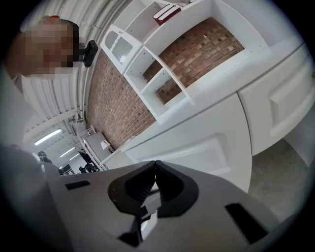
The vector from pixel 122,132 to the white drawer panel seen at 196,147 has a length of 1544 mm.
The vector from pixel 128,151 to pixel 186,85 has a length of 722 mm.
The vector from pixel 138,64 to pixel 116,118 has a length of 1150 mm.
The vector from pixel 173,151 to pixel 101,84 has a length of 1780 mm.
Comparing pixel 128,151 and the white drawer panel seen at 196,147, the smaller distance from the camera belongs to the white drawer panel seen at 196,147.
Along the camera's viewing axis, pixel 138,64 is 520 mm out.
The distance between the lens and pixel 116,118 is 1366 mm.
